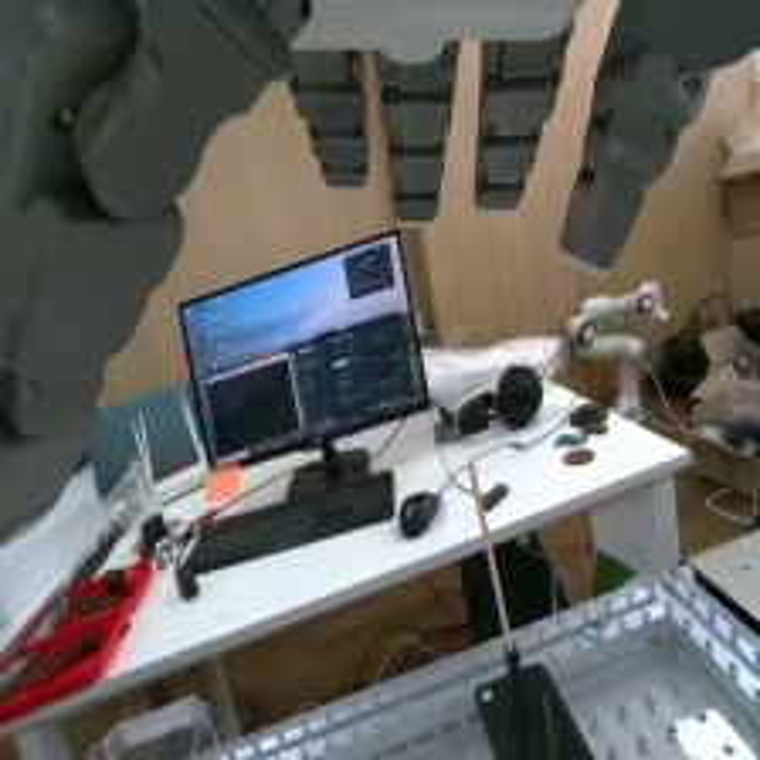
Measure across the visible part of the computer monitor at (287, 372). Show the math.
Real size ≈ 54.2 cm
Endpoints: (194, 391), (420, 346)
Apparent size = √((420 − 194)² + (391 − 346)²) = 230 px
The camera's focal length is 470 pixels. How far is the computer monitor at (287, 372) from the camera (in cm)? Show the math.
Distance from the camera = focal length × real size / apparent size = 470 × 54.2 / 230 = 110.8 cm
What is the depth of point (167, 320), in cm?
268.4
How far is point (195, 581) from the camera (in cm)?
85.2
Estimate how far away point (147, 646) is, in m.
0.759
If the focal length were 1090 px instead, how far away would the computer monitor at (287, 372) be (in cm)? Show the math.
Distance from the camera = focal length × real size / apparent size = 1090 × 54.2 / 230 = 256.9 cm
